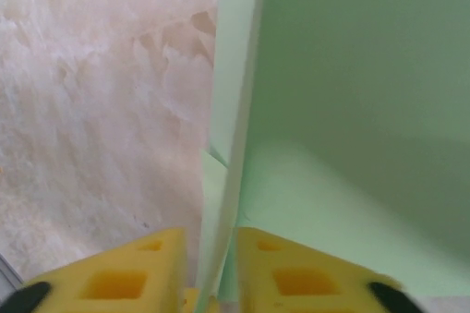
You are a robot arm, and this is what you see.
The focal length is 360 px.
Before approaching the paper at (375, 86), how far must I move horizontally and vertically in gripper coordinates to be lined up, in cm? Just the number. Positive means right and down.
4.3, -3.6
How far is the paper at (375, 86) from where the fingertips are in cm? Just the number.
6.0
